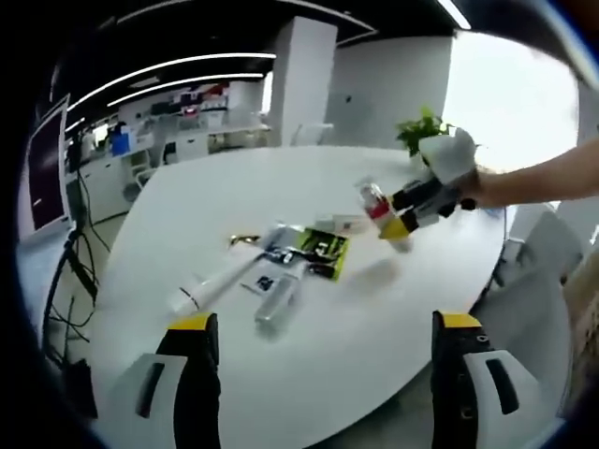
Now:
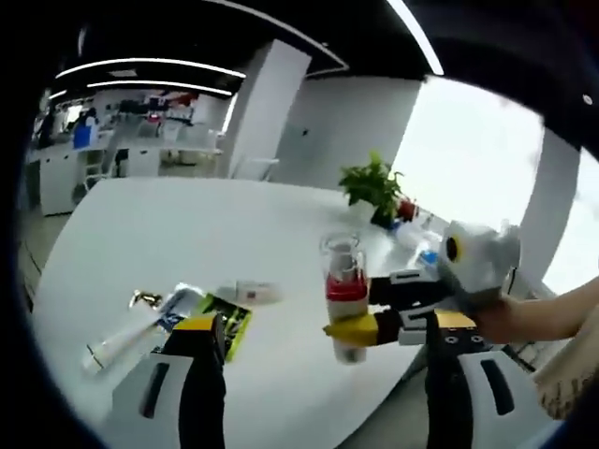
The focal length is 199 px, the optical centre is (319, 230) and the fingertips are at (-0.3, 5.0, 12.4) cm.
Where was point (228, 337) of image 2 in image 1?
[332, 260]
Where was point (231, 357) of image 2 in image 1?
[338, 275]
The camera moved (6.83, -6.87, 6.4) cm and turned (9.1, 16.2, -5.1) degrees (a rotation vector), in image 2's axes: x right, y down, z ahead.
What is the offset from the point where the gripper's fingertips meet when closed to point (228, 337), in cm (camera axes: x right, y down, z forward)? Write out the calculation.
In image 1: (332, 260)
Lens distortion: too large to triangulate
Depth ≈ 26.2 cm
Right of the camera ≈ -14.6 cm
Down from the camera ≈ 17.3 cm
Offset = (right, down, depth) − fingertips = (-14.6, 17.3, 26.2) − (-0.3, 5.0, 12.4) = (-14.3, 12.3, 13.8) cm
Would closing now pinch that exact spot? no
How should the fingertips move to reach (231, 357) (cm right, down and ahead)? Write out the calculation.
In image 1: (338, 275)
Lens distortion: too large to triangulate
Depth ≈ 23.2 cm
Right of the camera ≈ -13.2 cm
Down from the camera ≈ 19.3 cm
Offset = (right, down, depth) − fingertips = (-13.2, 19.3, 23.2) − (-0.3, 5.0, 12.4) = (-12.9, 14.3, 10.8) cm
Would closing now pinch that exact spot? no
